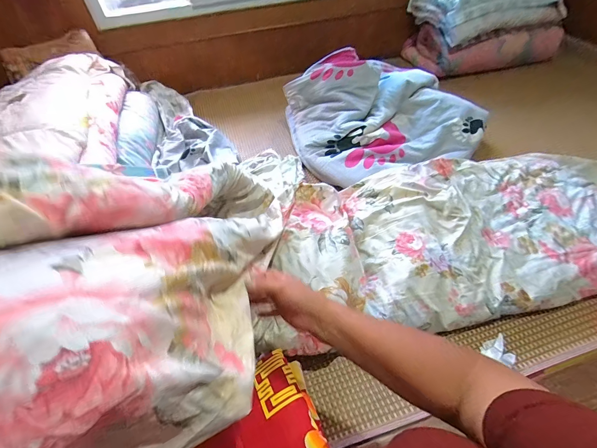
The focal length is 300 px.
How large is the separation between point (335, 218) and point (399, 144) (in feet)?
1.447

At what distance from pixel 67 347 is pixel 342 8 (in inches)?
69.74

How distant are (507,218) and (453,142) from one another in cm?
37.8

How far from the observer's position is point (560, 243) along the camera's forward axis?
30.59 inches

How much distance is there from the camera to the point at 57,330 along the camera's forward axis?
205 mm

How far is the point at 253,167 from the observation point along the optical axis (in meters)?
1.169

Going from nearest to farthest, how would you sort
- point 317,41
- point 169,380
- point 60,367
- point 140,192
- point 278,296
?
point 60,367, point 169,380, point 140,192, point 278,296, point 317,41

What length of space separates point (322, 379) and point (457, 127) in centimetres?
96.6

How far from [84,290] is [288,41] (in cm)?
168.0

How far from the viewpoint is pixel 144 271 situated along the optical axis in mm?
274

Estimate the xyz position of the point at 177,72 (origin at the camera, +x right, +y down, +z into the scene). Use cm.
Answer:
(-64.2, -80.6, 158.6)

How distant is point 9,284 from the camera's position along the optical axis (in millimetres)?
217

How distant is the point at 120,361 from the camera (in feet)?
0.711

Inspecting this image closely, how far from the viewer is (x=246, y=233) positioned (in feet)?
1.600

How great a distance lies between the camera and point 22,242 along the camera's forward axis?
10.21 inches

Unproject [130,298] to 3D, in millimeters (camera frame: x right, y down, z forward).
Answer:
(-138, 61, 245)

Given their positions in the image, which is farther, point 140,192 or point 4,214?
point 140,192

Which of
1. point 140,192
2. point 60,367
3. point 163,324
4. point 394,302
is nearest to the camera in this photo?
point 60,367

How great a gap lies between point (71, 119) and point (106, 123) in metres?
0.113

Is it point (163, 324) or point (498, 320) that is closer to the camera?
point (163, 324)

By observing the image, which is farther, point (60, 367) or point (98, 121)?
point (98, 121)

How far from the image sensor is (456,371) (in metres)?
0.314

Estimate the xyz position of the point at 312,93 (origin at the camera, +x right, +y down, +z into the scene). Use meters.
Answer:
(0.053, -0.509, 1.163)
